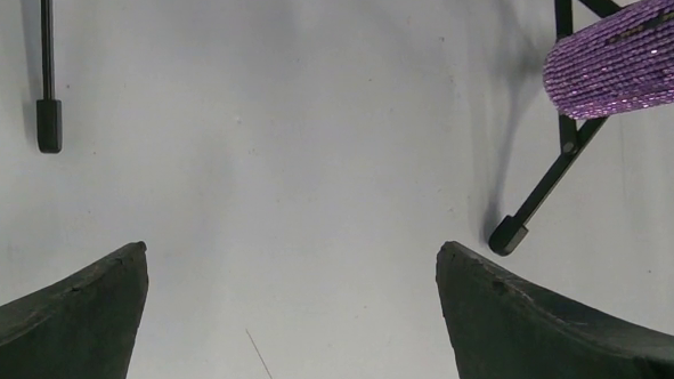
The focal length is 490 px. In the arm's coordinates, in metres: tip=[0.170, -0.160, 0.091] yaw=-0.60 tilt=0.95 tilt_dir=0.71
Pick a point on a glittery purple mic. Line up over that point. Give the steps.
Glittery purple mic: pixel (633, 64)
Where the gripper would land: (230, 239)
Offset right in the image ~ 0.118 m
Offset up in the image ~ 0.064 m
Image right, in the arm's axes = (cos(yaw), sin(yaw)) = (cos(-0.60), sin(-0.60)) = (0.825, -0.565)
Image up, in the arm's axes = (-sin(yaw), cos(yaw)) = (0.565, 0.825)
Move = offset right * image right + offset up * image up = 0.118 * (0.825, -0.565) + 0.064 * (0.565, 0.825) = (0.134, -0.014) m
New position = tip + move = (0.170, -0.160) + (0.134, -0.014) = (0.304, -0.174) m
Length of the move = sqrt(0.134**2 + (-0.014)**2) = 0.135 m
Lined up before moving (within 0.02 m)? 0.135 >= 0.02, so no
